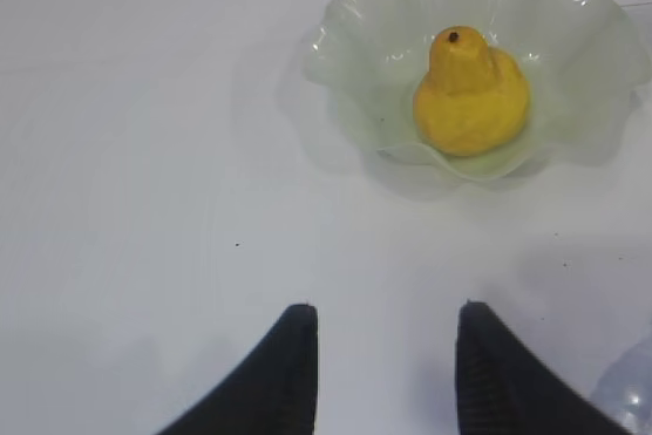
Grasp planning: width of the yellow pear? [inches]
Around 2.7 inches, I'd say.

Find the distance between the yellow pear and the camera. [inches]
Depth: 13.6 inches.

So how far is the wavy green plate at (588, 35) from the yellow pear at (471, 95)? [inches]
Looks like 4.8 inches.

